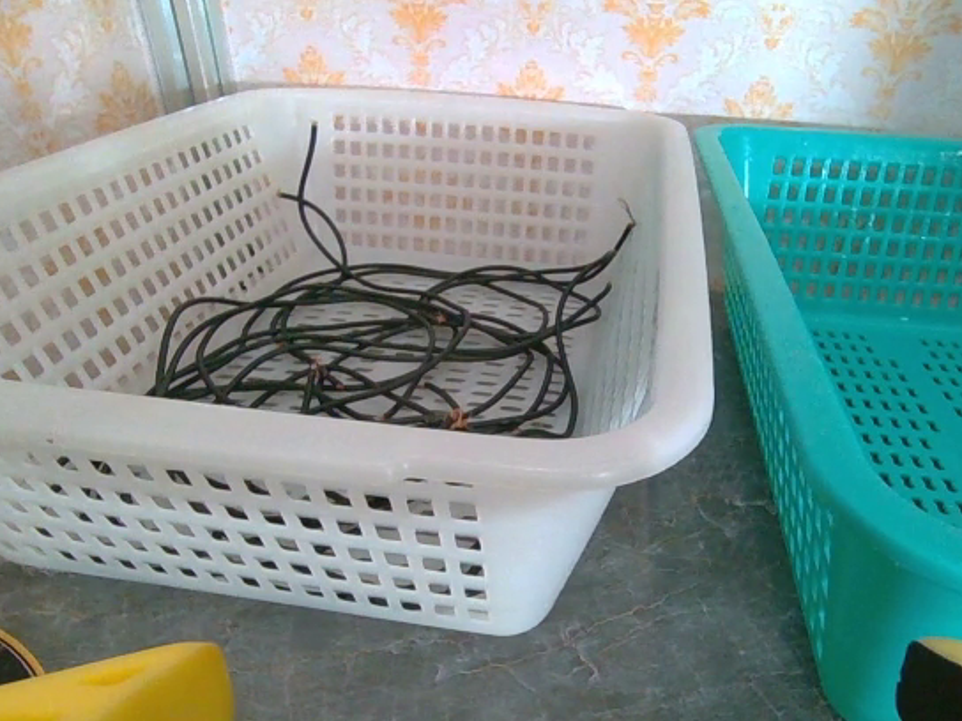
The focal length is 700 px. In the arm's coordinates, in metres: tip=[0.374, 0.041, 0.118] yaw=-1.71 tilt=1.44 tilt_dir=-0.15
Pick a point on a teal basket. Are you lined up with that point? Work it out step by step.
Teal basket: at (870, 492)
Going straight down, the gripper lands: below the picture
Offset right in the picture ≈ 0.060 m
Offset up in the picture ≈ 0.045 m
Picture right, in the arm's axes = (cos(yaw), sin(yaw)) = (cos(-1.71), sin(-1.71)) = (-0.139, -0.990)
Picture up, in the arm's axes = (-sin(yaw), cos(yaw)) = (0.990, -0.139)
Move = offset right × picture right + offset up × picture up = 0.060 × (-0.139, -0.990) + 0.045 × (0.990, -0.139) = (0.036, -0.066) m
Target = tip + move = (0.374, 0.041) + (0.036, -0.066) = (0.410, -0.025) m
Distance to move = √(0.036² + (-0.066)²) = 0.075 m
Lined up (within 0.02 m)? 0.075 ≥ 0.02, so no
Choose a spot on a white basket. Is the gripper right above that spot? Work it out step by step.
White basket: at (340, 465)
Going straight down, the gripper lands: below the picture
Offset right in the picture ≈ -0.041 m
Offset up in the picture ≈ 0.050 m
Picture right, in the arm's axes = (cos(yaw), sin(yaw)) = (cos(-1.71), sin(-1.71)) = (-0.139, -0.990)
Picture up, in the arm's axes = (-sin(yaw), cos(yaw)) = (0.990, -0.139)
Move = offset right × picture right + offset up × picture up = -0.041 × (-0.139, -0.990) + 0.050 × (0.990, -0.139) = (0.055, 0.034) m
Target = tip + move = (0.374, 0.041) + (0.055, 0.034) = (0.429, 0.075) m
Distance to move = √(0.055² + 0.034²) = 0.065 m
Lined up (within 0.02 m)? 0.065 ≥ 0.02, so no
